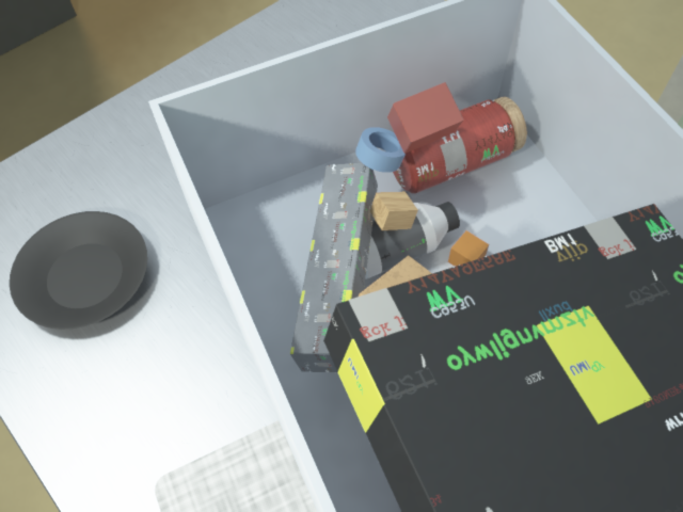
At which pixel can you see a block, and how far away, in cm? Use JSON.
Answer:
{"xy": [393, 210], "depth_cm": 60.9}

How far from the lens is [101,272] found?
696 mm

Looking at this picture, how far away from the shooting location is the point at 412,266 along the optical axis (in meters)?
0.54

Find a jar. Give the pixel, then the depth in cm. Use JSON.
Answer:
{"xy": [465, 146], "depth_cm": 69.7}

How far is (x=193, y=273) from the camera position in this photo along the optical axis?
2.289 feet

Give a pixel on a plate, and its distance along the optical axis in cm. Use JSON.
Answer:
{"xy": [78, 270], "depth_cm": 69.8}

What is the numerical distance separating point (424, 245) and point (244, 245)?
0.19 m

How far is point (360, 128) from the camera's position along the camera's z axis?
74.0 cm

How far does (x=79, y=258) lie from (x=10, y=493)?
0.81 meters

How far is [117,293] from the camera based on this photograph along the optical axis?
2.220 ft

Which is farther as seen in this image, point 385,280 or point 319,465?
point 319,465

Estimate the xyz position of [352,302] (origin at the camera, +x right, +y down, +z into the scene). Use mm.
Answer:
(7, 30, 430)

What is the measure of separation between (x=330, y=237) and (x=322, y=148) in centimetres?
16.8

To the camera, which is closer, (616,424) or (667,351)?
(616,424)

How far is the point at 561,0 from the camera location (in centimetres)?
197.8

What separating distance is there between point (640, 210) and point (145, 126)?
0.57m

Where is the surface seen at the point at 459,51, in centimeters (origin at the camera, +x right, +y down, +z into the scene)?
(12.6, -21.9, 71.0)

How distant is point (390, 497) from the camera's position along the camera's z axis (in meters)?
0.57

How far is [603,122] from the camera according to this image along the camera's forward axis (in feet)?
2.10

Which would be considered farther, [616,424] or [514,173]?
[514,173]
